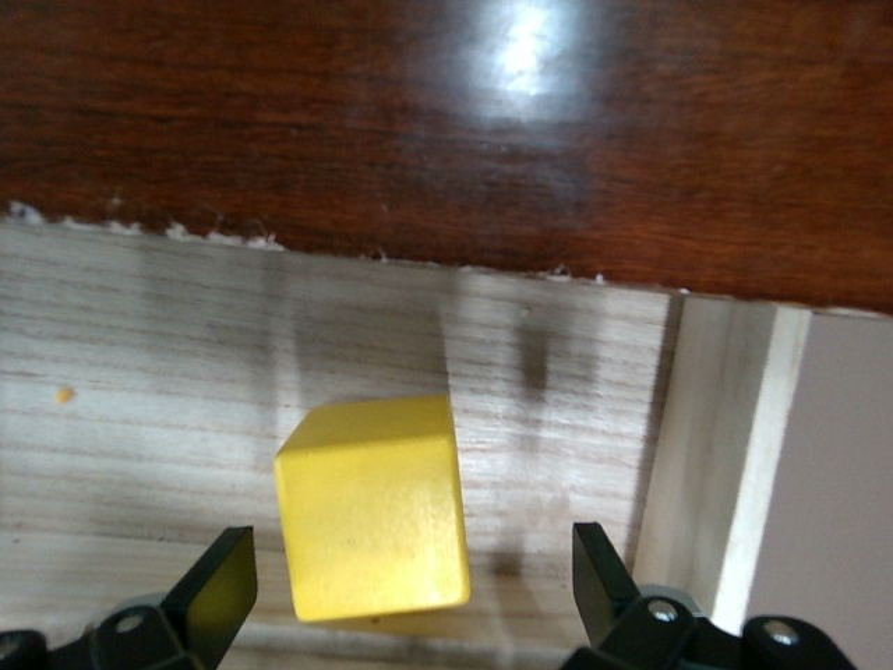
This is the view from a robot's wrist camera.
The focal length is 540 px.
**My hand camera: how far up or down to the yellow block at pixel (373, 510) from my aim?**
1.5 centimetres up in the wrist view.

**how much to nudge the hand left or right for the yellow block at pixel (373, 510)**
Should be 1.0 centimetres to the left.

